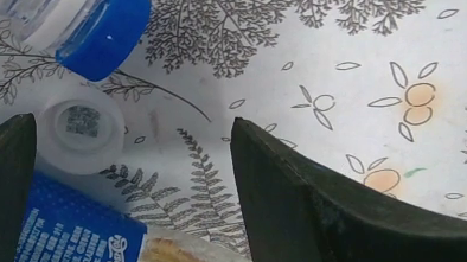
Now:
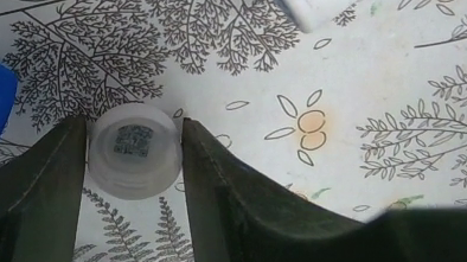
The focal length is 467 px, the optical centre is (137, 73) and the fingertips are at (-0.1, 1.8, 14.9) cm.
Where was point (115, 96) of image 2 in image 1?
[230, 39]
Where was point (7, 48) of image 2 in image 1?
out of view
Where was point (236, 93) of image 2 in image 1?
[349, 53]
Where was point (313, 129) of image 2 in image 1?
[420, 103]
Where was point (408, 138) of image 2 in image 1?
out of view
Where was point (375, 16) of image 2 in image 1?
out of view
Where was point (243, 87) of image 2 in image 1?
[358, 48]
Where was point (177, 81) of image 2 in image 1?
[293, 32]
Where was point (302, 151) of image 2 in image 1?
[404, 124]
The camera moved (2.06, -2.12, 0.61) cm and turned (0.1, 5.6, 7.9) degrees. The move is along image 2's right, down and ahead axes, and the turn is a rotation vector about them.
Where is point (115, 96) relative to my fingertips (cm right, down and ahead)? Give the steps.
Same point in image 1: (230, 39)
Lens distortion: small
With the camera's turn undone = (230, 39) rotated by (-0.1, -5.6, -7.9) degrees = (178, 31)
Disparity in y = 31 - 96 = -65 px
Pixels from centre = 31 - 73 = -42 px
Depth = (focal length * move down - pixels from centre * move ahead) / disparity = (467 * (-2.12) - (-42) * 0.61) / (-65) = (-990.04 - (-25.62)) / (-65) = -964.42 / (-65) = 14.8 cm
Right of the camera = (x - centre x) * depth / focal length = (115 - 137) * 14.8 / 467 = -0.7 cm
Down from the camera = (y - centre y) * depth / focal length = (96 - 73) * 14.8 / 467 = 0.7 cm
Offset = (right, down, depth) - fingertips = (-0.7, 0.7, 14.8) - (-0.1, 1.8, 14.9) = (-0.6, -1.1, -0.1) cm
Is that point where the fingertips would close? maybe
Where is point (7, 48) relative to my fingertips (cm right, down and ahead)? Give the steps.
Same point in image 1: out of view, so can't triangulate
Depth by eye ≈ 13.8 cm
Right of the camera = (x - centre x) * depth / focal length = (7 - 137) * 13.8 / 467 = -3.8 cm
Down from the camera = (y - centre y) * depth / focal length = (48 - 73) * 13.8 / 467 = -0.7 cm
Offset = (right, down, depth) - fingertips = (-3.8, -0.7, 13.8) - (-0.1, 1.8, 14.9) = (-3.7, -2.5, -1.1) cm
Is that point where the fingertips would close? no
